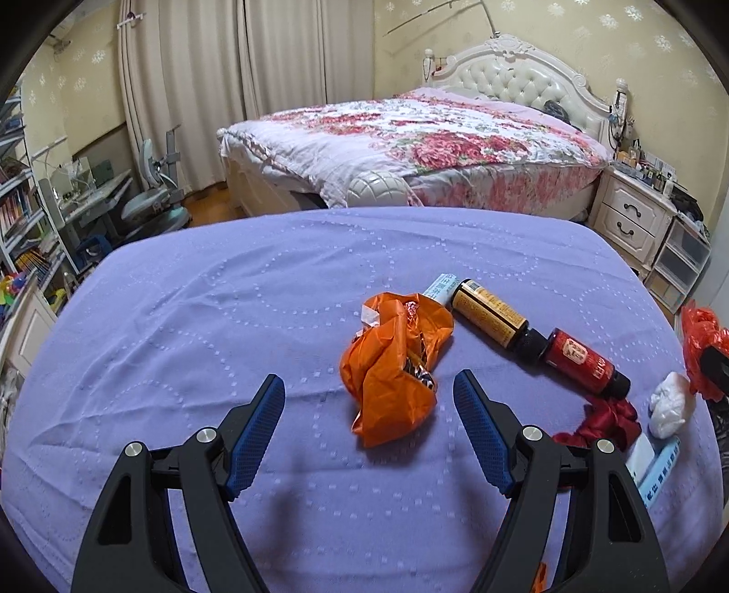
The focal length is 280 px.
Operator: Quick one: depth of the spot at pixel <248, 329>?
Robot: The depth of the spot at pixel <248, 329> is 7 inches.
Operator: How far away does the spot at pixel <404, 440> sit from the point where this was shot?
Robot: Looking through the camera, the spot at pixel <404, 440> is about 5 inches away.
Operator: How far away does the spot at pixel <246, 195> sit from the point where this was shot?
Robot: The camera is separated from the spot at pixel <246, 195> by 57 inches.
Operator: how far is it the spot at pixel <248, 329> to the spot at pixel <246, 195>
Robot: The estimated distance from the spot at pixel <246, 195> to the spot at pixel <248, 329> is 62 inches.
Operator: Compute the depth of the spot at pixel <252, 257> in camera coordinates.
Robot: The distance between the camera and the spot at pixel <252, 257> comes out to 10 inches.
